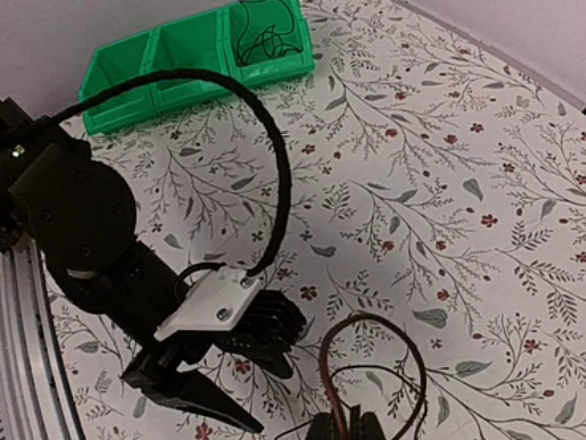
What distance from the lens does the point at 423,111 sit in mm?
554

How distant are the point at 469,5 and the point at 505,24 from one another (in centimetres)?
7.6

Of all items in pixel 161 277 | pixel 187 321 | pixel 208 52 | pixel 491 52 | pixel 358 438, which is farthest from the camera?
pixel 208 52

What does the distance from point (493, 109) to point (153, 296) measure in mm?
471

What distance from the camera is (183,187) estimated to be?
0.56 m

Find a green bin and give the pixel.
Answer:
(199, 62)

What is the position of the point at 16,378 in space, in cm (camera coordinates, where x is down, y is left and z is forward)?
(18.7, 32.8, 44.6)

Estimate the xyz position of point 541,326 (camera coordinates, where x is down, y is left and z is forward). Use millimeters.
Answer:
(100, -224, 361)

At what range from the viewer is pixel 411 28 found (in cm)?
68.0

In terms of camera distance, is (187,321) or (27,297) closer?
(187,321)

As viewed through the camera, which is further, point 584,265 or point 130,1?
point 130,1

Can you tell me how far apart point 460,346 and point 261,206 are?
10.52 inches

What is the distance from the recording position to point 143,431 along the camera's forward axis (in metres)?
0.39

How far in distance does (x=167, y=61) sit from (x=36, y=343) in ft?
1.58

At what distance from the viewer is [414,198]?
479mm

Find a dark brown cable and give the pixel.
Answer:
[325, 361]

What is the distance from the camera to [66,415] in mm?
410

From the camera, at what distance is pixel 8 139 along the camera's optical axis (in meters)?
0.26

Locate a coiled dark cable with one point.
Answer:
(261, 32)

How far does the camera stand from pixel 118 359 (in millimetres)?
438
